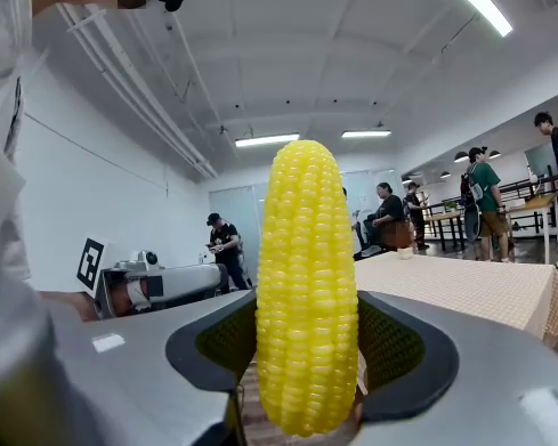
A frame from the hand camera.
Input: Say the depth of the surface at x=160, y=164.
Output: 2.55 m.
Input: The surface at x=423, y=269 and the surface at x=459, y=131: which one is nearer to the camera?
Output: Should be the surface at x=423, y=269.
Input: Which is nearer in depth, the surface at x=215, y=178 or the surface at x=236, y=131?
Output: The surface at x=236, y=131 is in front.
